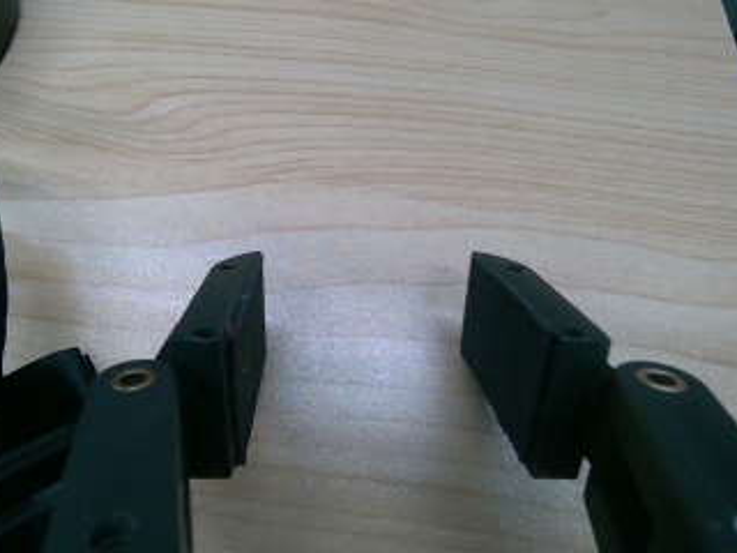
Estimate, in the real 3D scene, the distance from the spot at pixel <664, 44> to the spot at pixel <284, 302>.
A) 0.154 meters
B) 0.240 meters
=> A
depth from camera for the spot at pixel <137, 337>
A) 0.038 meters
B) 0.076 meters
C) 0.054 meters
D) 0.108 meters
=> D
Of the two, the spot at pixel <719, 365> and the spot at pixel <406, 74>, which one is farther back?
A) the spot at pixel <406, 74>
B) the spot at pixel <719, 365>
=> A
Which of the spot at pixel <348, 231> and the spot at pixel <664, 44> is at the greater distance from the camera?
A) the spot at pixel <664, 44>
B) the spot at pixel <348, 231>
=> A
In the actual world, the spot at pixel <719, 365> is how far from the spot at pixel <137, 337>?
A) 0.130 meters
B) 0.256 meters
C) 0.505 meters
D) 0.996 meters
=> A
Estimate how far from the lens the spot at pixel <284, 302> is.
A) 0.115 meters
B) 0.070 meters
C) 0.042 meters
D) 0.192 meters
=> A
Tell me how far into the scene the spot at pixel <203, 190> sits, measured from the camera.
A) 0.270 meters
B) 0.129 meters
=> B
